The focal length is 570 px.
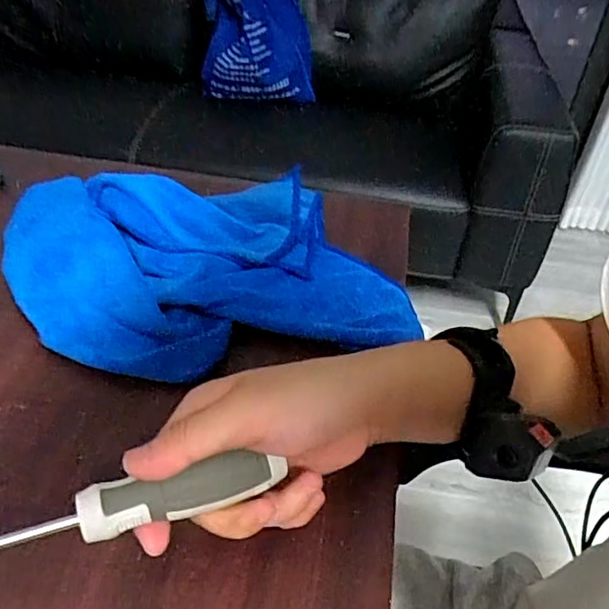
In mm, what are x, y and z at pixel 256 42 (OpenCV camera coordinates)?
(-118, -653, 1471)

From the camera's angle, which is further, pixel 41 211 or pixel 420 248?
pixel 420 248

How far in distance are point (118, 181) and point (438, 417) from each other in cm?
30.3

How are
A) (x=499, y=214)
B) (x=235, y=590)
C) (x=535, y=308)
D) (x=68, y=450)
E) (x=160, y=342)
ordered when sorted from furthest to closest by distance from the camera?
1. (x=535, y=308)
2. (x=499, y=214)
3. (x=160, y=342)
4. (x=68, y=450)
5. (x=235, y=590)

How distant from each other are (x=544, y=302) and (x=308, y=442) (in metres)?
1.721

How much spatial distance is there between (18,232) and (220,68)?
1177 millimetres

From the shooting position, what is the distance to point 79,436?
327 millimetres

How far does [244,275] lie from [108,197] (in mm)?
122

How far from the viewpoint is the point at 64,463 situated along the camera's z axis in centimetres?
31.4

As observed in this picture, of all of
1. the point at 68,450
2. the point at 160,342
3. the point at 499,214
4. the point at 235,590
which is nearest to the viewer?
the point at 235,590

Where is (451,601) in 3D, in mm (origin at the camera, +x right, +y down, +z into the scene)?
(119, 239, 442)

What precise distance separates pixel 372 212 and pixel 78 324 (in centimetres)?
101.7

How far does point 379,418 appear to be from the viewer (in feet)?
0.906

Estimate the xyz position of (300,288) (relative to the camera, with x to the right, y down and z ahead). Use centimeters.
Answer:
(-0.2, -1.1, 41.4)

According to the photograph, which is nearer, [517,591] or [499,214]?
[517,591]

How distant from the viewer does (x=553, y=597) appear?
0.383 metres

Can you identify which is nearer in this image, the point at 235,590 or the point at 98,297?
the point at 235,590

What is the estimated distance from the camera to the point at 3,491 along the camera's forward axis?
0.984 ft

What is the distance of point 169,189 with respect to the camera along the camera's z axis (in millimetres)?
454

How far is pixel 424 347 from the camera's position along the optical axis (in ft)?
1.012

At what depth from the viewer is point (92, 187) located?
17.48 inches

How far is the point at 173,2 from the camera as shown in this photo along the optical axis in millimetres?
1945

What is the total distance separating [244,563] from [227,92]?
143.6 centimetres
